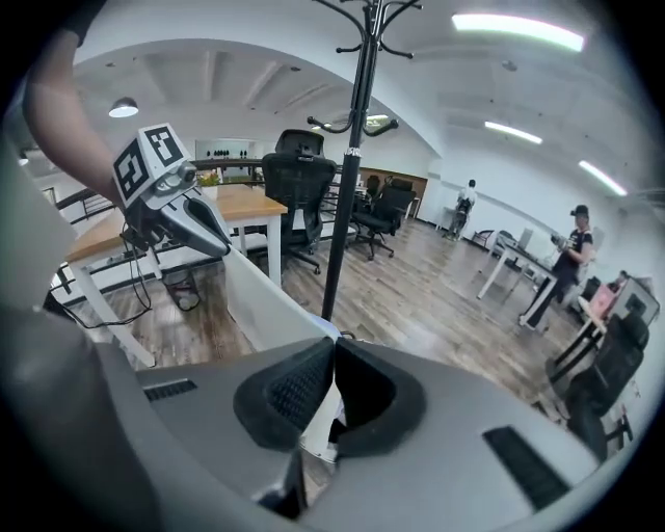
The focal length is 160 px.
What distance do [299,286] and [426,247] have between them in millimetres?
2458

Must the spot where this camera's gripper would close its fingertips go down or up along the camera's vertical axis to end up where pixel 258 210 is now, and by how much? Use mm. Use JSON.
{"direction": "up", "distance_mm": 272}

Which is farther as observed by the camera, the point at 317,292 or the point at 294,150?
the point at 317,292

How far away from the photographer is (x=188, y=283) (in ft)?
3.014

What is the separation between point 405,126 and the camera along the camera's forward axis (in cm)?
224.8

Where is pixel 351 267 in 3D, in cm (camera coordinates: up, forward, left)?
(-3.9, 172.6, -18.7)

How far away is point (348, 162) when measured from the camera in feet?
1.321

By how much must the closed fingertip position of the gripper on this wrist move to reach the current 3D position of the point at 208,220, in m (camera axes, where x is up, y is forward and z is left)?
(0.117, 0.085, 0.181)

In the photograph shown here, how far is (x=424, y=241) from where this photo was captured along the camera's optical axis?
296.3 cm

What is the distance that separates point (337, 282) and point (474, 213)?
4.960 m

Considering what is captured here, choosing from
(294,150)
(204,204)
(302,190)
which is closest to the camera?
(204,204)

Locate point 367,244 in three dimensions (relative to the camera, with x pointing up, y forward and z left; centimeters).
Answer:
(29.5, 234.2, -49.3)

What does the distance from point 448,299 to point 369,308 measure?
0.954 m

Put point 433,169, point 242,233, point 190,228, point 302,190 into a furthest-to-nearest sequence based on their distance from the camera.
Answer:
point 433,169
point 242,233
point 302,190
point 190,228

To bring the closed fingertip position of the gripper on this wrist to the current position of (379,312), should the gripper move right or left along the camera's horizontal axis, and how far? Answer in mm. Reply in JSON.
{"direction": "right", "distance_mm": 370}

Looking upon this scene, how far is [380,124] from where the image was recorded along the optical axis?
3.755 m

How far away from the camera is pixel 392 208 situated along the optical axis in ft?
6.669

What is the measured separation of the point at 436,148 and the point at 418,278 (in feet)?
12.508

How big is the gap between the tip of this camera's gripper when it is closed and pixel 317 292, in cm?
122.5

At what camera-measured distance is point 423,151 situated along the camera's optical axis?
12.666 ft

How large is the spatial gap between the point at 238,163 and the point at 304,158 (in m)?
0.848

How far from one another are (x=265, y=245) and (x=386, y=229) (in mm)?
1427

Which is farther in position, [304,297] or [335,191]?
[335,191]

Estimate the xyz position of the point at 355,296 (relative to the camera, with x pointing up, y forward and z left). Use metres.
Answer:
(-0.283, 1.338, -0.183)

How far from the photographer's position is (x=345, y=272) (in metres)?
1.621

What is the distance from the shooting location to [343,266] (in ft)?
5.654

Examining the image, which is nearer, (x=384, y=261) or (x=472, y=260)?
(x=384, y=261)
